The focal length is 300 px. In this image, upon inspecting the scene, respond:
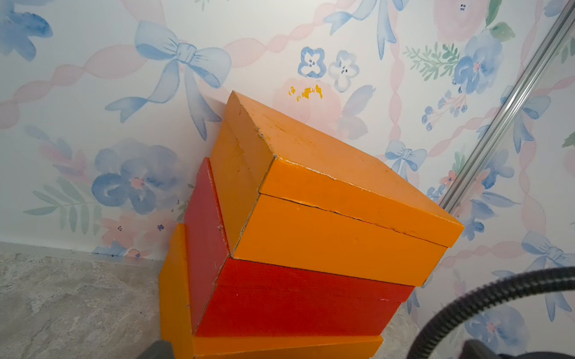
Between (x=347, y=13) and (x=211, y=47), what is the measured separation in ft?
0.848

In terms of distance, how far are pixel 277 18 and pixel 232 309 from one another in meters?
0.438

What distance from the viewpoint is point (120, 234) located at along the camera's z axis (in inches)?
23.42

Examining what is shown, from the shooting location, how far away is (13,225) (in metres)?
0.532

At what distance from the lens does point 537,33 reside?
0.721m

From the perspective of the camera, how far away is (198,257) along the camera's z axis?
426 mm

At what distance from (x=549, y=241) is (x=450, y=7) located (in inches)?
22.06

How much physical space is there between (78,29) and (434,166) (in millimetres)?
800

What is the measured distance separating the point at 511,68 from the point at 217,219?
2.753 ft

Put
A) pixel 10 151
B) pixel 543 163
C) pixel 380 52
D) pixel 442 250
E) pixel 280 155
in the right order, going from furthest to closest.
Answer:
pixel 543 163
pixel 380 52
pixel 10 151
pixel 442 250
pixel 280 155

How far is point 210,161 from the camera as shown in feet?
1.716

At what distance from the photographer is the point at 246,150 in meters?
0.359

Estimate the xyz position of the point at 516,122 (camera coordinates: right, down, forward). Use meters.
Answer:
(0.633, -0.147, 0.767)

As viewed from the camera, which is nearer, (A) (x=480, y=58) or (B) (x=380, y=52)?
(B) (x=380, y=52)

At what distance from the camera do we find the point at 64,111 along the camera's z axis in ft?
1.603

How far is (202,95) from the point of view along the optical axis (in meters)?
0.540

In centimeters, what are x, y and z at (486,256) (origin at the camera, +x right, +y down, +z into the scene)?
(54.8, 20.1, 77.0)

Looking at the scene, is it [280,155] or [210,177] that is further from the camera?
[210,177]

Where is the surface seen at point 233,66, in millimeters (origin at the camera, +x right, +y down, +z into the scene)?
(-90, -183, 536)

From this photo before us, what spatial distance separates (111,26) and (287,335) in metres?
0.486

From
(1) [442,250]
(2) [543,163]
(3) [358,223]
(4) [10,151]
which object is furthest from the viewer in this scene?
(2) [543,163]

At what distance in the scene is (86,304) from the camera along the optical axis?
0.481 m
